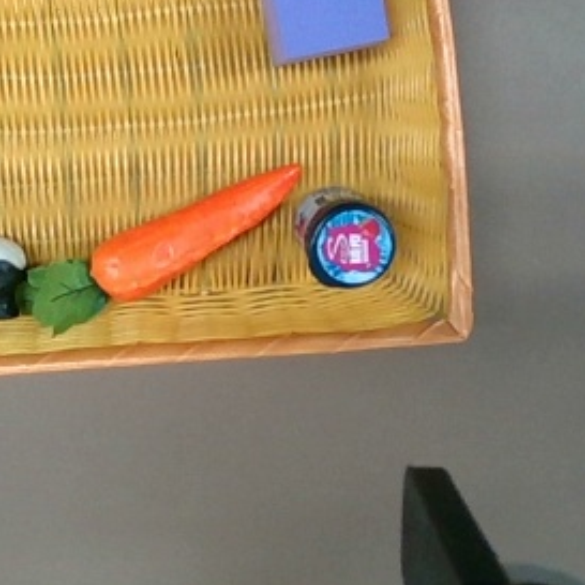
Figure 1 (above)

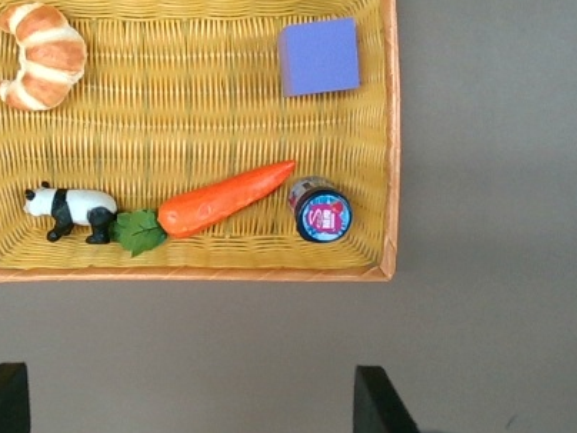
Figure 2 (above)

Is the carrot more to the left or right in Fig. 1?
Left
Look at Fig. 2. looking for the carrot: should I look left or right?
Left
